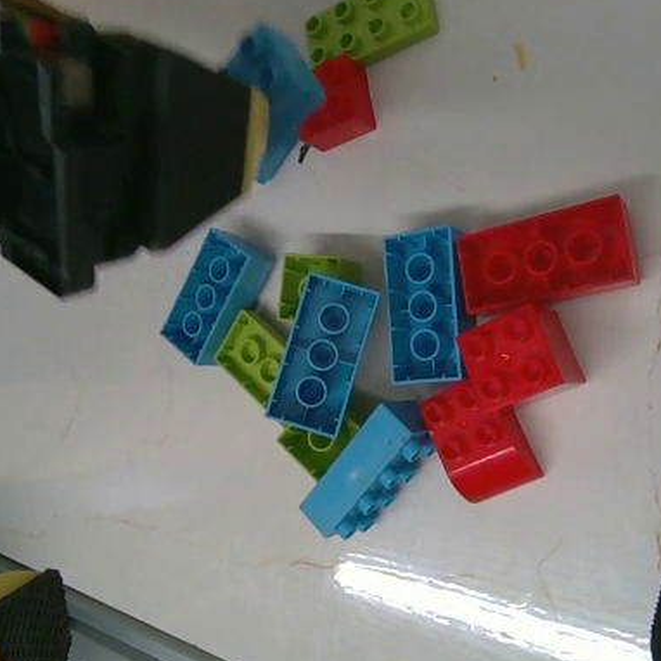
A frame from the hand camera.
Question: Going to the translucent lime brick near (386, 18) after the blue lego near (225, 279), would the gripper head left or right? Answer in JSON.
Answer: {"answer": "right"}

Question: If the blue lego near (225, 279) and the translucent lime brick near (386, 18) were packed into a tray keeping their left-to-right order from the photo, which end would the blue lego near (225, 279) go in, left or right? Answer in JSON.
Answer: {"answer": "left"}

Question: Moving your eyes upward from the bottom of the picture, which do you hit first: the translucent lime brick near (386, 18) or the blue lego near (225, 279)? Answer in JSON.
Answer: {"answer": "the blue lego"}

